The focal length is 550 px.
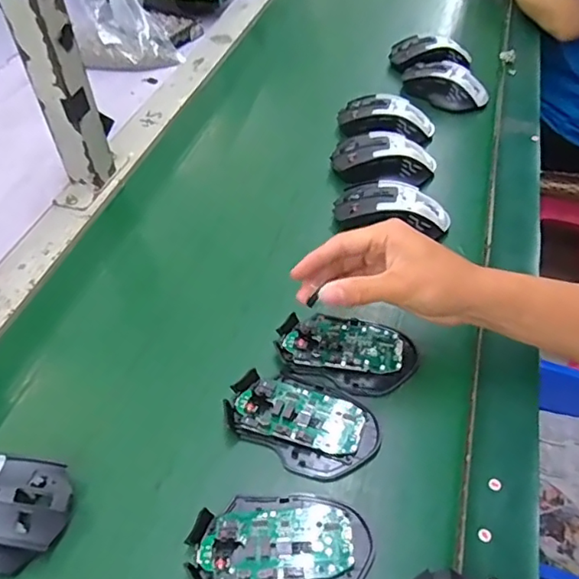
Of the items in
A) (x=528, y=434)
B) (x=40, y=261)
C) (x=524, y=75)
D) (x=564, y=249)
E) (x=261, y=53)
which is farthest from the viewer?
(x=564, y=249)

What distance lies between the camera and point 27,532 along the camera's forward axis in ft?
1.16

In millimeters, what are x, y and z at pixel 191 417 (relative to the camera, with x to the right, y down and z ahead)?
(-110, 145, 628)

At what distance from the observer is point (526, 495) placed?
371 mm

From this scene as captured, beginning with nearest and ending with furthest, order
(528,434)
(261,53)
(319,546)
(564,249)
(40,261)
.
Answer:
(319,546) → (528,434) → (40,261) → (261,53) → (564,249)

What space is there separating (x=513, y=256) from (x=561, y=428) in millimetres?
653

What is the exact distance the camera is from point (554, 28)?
855mm

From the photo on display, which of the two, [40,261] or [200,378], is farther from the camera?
[200,378]

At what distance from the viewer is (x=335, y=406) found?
0.42m

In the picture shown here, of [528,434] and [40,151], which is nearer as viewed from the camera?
[528,434]

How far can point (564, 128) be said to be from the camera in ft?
3.16

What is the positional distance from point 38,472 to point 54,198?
32.9cm

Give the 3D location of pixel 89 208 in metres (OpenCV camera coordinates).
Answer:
(-0.211, -0.085, 0.604)

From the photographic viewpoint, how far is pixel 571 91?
36.11 inches

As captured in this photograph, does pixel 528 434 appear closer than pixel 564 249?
Yes

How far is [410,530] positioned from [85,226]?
43.5cm

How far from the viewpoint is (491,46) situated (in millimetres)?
835

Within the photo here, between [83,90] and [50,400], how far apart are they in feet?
1.02

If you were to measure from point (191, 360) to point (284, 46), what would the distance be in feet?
2.19

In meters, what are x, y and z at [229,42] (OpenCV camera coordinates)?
(-0.091, -0.379, 0.871)

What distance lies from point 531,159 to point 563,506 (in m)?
0.63

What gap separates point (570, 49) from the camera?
34.39 inches

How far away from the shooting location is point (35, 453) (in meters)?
0.55
